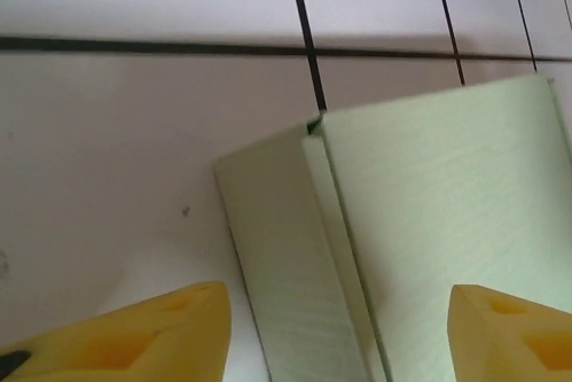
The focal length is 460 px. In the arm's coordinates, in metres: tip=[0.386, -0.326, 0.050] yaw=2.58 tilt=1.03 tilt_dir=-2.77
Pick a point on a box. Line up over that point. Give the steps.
Box: at (449, 218)
Going straight down, the gripper lands at: (334, 305)
Error right in the picture ≈ 0.037 m
Error up in the picture ≈ 0.021 m
Picture right, in the arm's axes = (cos(yaw), sin(yaw)) = (cos(2.58), sin(2.58)) = (-0.846, 0.533)
Picture up, in the arm's axes = (-sin(yaw), cos(yaw)) = (-0.533, -0.846)
Move = error right × picture right + error up × picture up = 0.037 × (-0.846, 0.533) + 0.021 × (-0.533, -0.846) = (-0.042, 0.002) m
Target = tip + move = (0.386, -0.326) + (-0.042, 0.002) = (0.344, -0.324) m
Length of the move = √((-0.042)² + 0.002²) = 0.042 m
Lined up before the move (within 0.02 m)? 0.042 ≥ 0.02, so no
